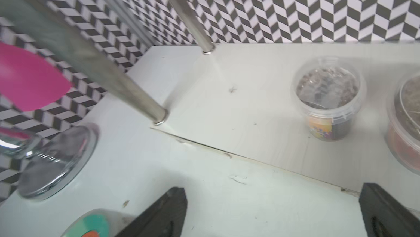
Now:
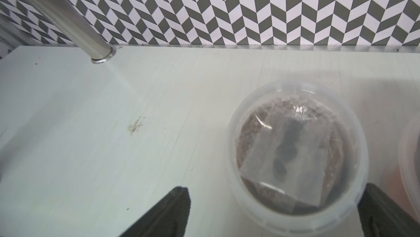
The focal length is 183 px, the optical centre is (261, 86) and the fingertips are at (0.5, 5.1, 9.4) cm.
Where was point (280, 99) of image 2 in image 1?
[321, 67]
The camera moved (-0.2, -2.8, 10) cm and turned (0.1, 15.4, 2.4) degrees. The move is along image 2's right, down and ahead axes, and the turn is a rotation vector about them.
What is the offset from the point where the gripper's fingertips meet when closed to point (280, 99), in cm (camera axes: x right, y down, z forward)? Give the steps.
In image 1: (321, 67)
Lens distortion: small, but non-square pixels can throw off triangulation
Depth by eye ≈ 10.3 cm
Right of the camera = (x − centre x) × depth ÷ focal length = (280 − 261) × 10.3 ÷ 183 = 1.1 cm
Down from the camera = (y − centre y) × depth ÷ focal length = (99 − 86) × 10.3 ÷ 183 = 0.7 cm
From the fingertips = (right, down, depth) − fingertips = (1.1, 0.7, 10.3) − (0.5, 5.1, 9.4) = (0.6, -4.4, 0.9) cm
Between the fingers? no
